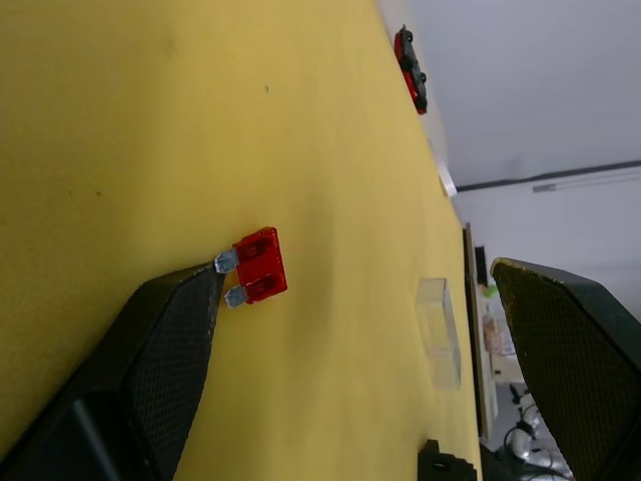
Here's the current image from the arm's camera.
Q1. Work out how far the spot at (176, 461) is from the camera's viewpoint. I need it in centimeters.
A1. 6.9

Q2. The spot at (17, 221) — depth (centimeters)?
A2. 6.0

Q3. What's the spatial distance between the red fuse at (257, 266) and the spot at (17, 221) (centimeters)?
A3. 5.5

